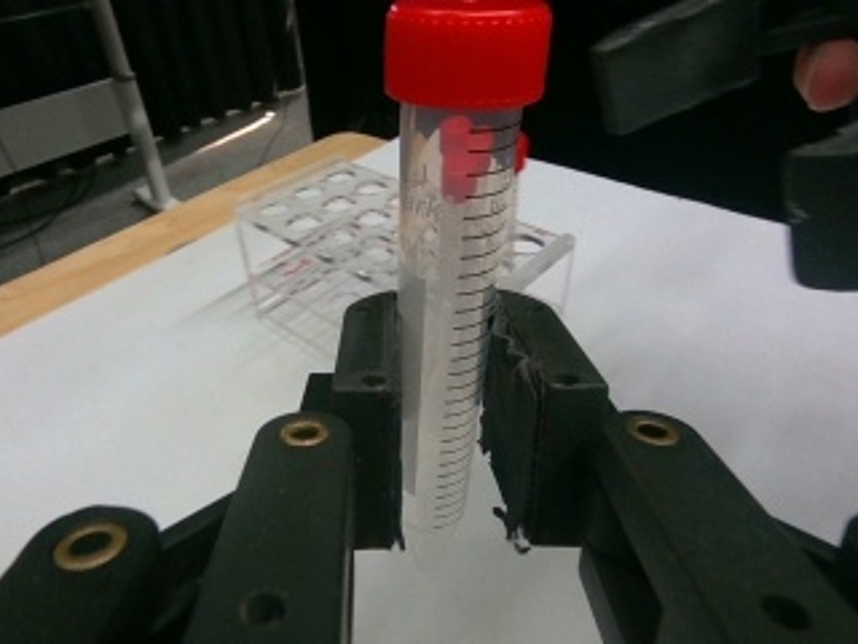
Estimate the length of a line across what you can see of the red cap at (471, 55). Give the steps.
Real size: about 1.9 cm
Opposite edges: (387, 55), (545, 55)
Apparent size = 545 - 387 = 158 px
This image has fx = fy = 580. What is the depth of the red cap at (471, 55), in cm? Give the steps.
Distance from the camera = focal length * real size / apparent size = 580 * 1.9 / 158 = 7.0 cm
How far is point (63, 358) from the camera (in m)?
0.325
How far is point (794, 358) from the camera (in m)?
0.296
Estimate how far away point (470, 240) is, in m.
0.075
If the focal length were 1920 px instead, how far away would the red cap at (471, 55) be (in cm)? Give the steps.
Distance from the camera = focal length * real size / apparent size = 1920 * 1.9 / 158 = 23.1 cm
